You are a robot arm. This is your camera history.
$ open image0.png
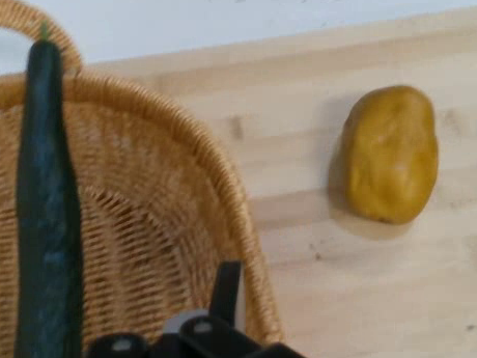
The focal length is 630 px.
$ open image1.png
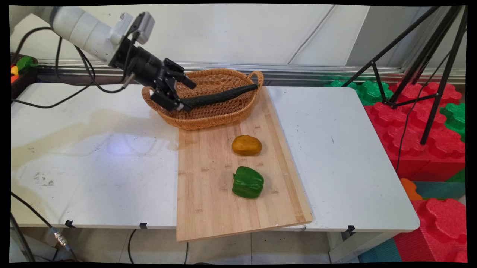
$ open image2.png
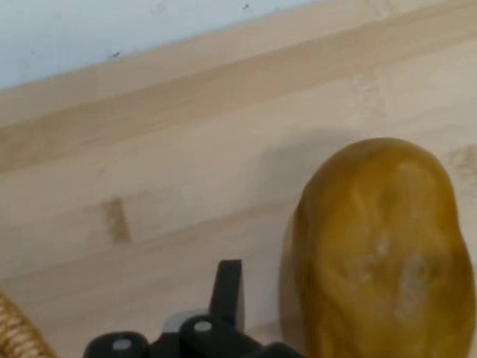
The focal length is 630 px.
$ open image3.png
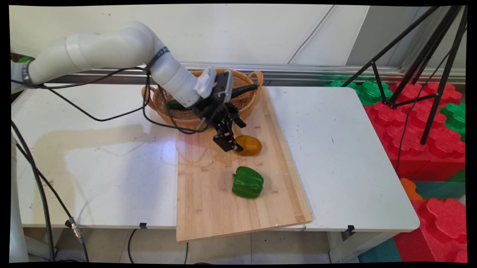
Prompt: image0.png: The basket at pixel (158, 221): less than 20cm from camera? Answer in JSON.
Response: {"answer": false}

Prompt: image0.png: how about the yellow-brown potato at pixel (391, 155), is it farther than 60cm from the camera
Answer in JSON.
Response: {"answer": false}

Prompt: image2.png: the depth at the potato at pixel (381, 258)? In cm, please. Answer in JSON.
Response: {"answer_cm": 20.3}

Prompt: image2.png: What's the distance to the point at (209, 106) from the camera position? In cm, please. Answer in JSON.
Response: {"answer_cm": 29.1}

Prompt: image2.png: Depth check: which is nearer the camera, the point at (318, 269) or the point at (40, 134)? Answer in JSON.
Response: {"answer": "point at (318, 269)"}

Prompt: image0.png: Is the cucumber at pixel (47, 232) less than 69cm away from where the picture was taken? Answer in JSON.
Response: {"answer": true}

